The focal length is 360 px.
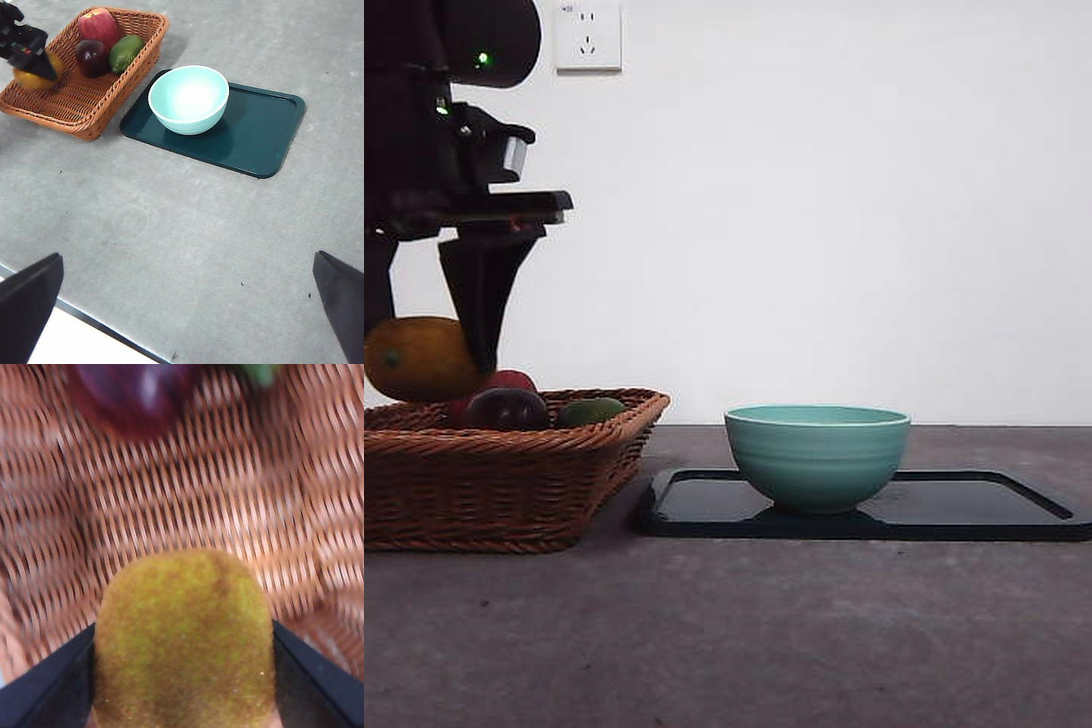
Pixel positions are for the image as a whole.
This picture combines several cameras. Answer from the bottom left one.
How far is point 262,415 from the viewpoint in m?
0.199

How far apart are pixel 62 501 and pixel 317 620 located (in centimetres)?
15.8

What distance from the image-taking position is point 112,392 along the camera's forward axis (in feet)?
0.484

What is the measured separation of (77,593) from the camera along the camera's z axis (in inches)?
7.81

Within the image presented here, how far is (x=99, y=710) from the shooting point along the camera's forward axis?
9.7 centimetres

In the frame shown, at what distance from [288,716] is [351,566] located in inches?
4.35

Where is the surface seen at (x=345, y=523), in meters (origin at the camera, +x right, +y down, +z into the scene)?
(0.082, -0.011, 0.180)

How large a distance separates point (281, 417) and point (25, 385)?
0.137m

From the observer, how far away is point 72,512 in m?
0.202

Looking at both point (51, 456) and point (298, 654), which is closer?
point (298, 654)

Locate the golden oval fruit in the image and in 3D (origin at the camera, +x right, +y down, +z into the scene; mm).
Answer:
(185, 641), at (1, 25, 96)

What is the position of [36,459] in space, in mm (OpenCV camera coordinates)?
(-75, -45, 187)

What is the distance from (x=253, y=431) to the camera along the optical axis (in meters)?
0.201

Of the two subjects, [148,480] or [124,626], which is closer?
[124,626]

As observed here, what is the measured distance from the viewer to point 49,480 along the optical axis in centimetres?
19.2

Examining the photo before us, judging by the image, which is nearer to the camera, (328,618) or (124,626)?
(124,626)

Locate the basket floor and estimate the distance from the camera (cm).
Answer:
[186,490], 20.5 cm

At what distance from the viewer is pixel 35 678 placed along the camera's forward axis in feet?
0.281

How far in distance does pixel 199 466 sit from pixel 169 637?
0.423ft
